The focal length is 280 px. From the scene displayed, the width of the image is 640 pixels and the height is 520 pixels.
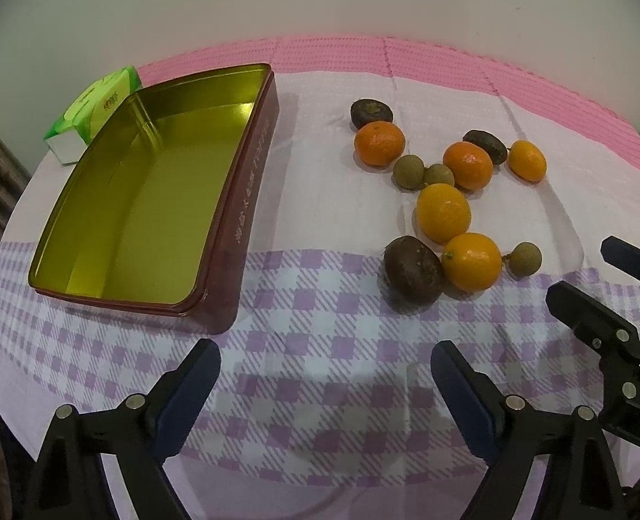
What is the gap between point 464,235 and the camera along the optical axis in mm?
151

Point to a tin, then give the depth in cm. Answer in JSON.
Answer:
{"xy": [148, 191], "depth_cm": 21.6}

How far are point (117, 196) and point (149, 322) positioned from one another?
0.466 feet

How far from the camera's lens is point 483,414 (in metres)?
0.06

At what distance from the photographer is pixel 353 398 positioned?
138 mm

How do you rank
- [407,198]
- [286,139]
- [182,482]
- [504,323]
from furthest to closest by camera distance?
1. [286,139]
2. [407,198]
3. [504,323]
4. [182,482]

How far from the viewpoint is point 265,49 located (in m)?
0.33

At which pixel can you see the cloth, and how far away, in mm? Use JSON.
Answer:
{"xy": [324, 366], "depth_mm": 147}

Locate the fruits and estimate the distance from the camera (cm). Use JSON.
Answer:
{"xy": [444, 214], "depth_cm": 16.0}

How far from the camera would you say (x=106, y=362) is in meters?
0.15

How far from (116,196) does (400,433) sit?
0.985 ft

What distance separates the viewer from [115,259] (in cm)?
18.8

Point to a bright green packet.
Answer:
(93, 107)

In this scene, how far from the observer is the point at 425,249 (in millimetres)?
153

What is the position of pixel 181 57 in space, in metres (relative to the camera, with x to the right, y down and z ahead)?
(-0.244, -0.356, 0.360)

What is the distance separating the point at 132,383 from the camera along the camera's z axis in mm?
146

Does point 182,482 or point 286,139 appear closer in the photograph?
point 182,482

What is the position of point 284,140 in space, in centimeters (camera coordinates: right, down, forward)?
(-3.1, -10.6, 23.4)

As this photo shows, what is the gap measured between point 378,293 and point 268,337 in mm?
69

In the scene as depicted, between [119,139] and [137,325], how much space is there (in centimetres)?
20.9

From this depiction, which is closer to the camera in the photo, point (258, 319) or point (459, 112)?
point (258, 319)
